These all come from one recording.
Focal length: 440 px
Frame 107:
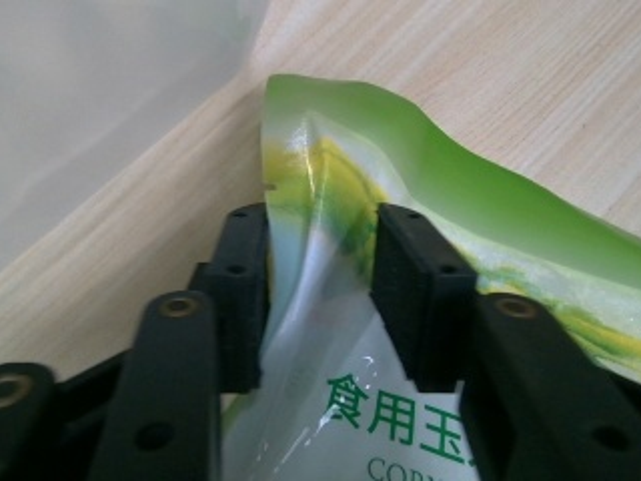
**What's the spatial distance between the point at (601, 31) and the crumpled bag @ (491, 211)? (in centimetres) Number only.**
10.4

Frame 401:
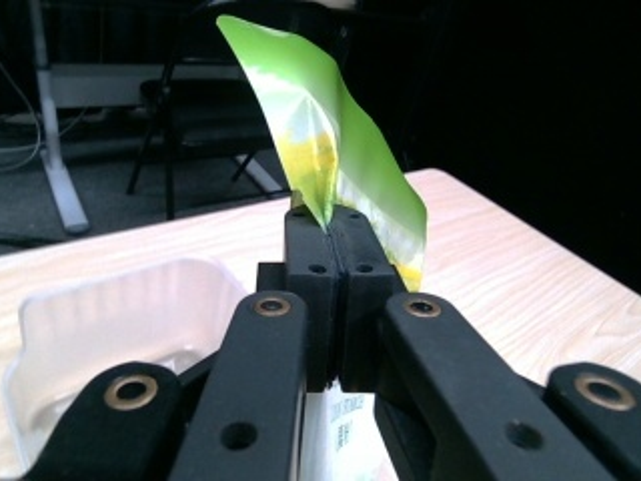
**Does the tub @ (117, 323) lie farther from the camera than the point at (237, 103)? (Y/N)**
N

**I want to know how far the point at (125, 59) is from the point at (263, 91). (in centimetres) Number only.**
187.5

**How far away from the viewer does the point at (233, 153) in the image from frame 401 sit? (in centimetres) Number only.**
122.6

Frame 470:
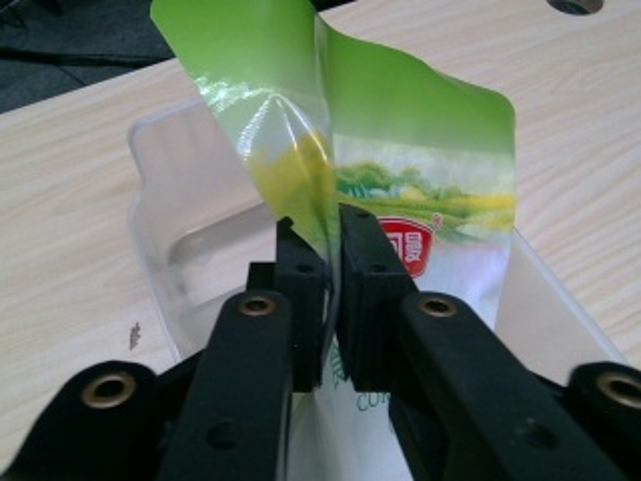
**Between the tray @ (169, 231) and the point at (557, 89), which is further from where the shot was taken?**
point at (557, 89)

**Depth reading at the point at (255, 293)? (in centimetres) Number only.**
7.8

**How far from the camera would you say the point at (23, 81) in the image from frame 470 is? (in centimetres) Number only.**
125.5

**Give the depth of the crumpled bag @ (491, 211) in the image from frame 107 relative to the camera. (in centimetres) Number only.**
13.0

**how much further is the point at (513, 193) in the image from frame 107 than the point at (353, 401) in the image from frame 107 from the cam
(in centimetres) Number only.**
5.2

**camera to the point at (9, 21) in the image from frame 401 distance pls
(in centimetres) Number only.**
156.0

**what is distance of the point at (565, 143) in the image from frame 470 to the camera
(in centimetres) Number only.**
32.1

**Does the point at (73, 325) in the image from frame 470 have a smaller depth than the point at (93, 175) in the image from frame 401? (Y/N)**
Y

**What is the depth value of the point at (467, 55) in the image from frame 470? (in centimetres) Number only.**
36.5

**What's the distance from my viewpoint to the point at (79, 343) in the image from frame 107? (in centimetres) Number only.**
11.5

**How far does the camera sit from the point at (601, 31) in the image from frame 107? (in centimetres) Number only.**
17.5

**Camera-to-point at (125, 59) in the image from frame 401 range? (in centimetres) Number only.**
167.2

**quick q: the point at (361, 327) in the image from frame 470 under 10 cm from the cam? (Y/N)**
Y

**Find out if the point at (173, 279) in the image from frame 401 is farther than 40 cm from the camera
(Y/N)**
N

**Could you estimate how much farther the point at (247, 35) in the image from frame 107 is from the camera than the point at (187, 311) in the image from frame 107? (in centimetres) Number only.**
4.6

